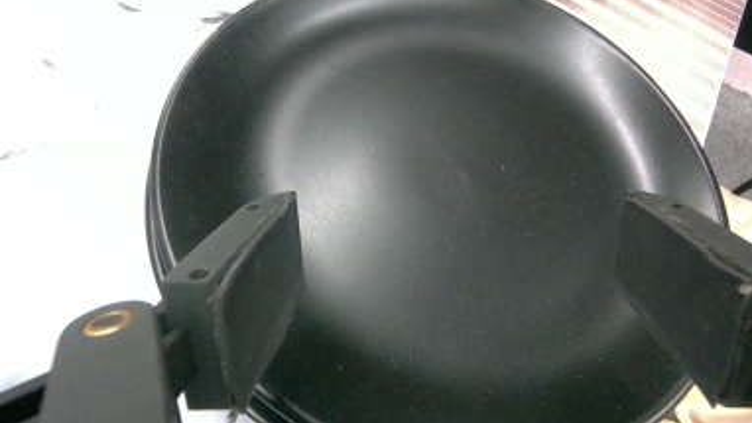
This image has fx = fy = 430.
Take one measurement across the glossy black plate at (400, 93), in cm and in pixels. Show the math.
Actual span ≈ 20.7 cm
Edges: (148, 193), (719, 199)
Span in pixels = √((719 - 148)² + (199 - 193)²) = 571 px
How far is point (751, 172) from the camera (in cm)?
127.6
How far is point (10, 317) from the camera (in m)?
0.134
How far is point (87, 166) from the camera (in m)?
0.163
